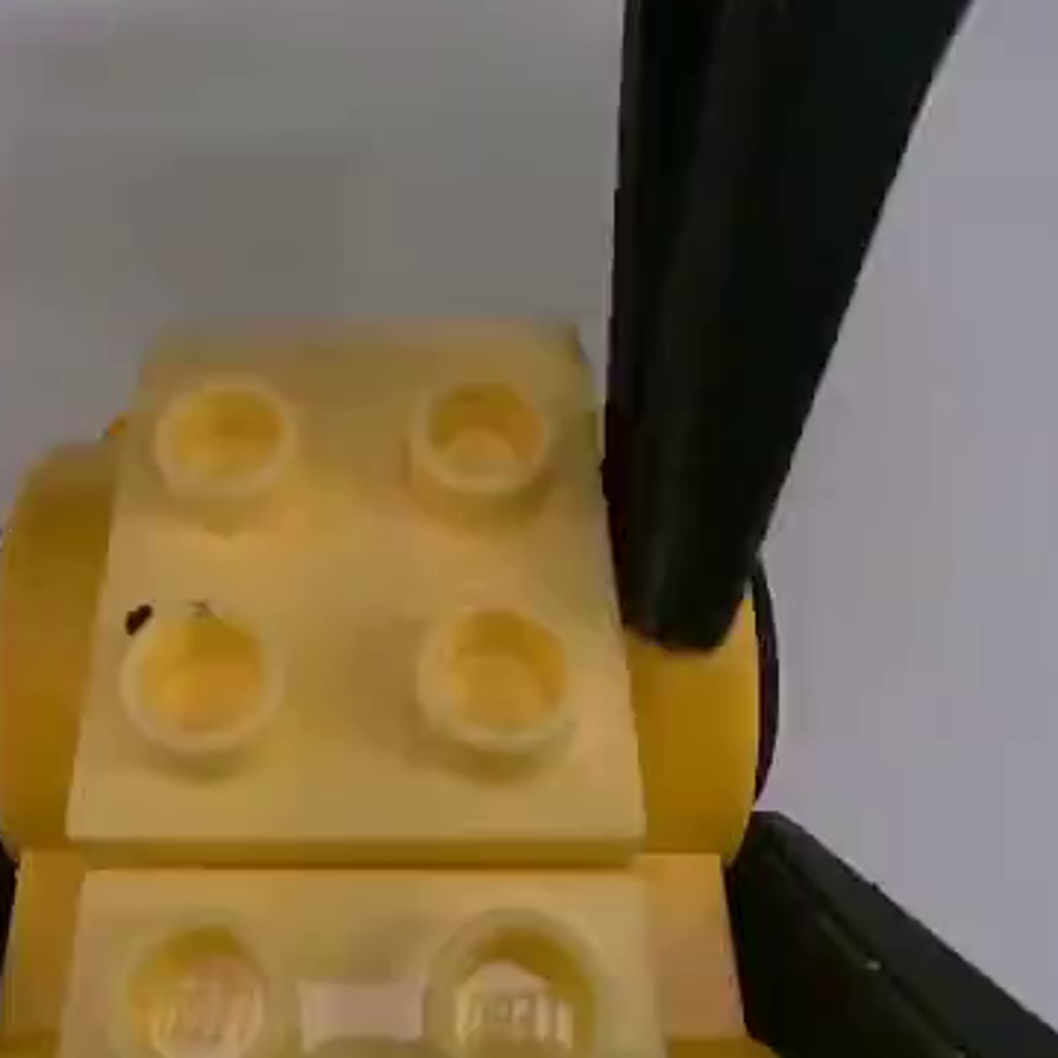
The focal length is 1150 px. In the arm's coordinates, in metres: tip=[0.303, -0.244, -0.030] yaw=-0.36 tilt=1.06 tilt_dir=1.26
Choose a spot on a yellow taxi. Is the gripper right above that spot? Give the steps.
Yellow taxi: pixel (360, 639)
Going straight down, the gripper lands at: (374, 886)
Offset right in the image ≈ 0.002 m
Offset up in the image ≈ 0.006 m
Image right, in the arm's axes = (cos(yaw), sin(yaw)) = (cos(-0.36), sin(-0.36)) = (0.936, -0.352)
Image up, in the arm's axes = (-sin(yaw), cos(yaw)) = (0.352, 0.936)
Move = offset right × image right + offset up × image up = 0.002 × (0.936, -0.352) + 0.006 × (0.352, 0.936) = (0.004, 0.005) m
Target = tip + move = (0.303, -0.244) + (0.004, 0.005) = (0.307, -0.239) m
Distance to move = √(0.004² + 0.005²) = 0.006 m
Lined up (within 0.02 m)? 0.006 < 0.02, so yes
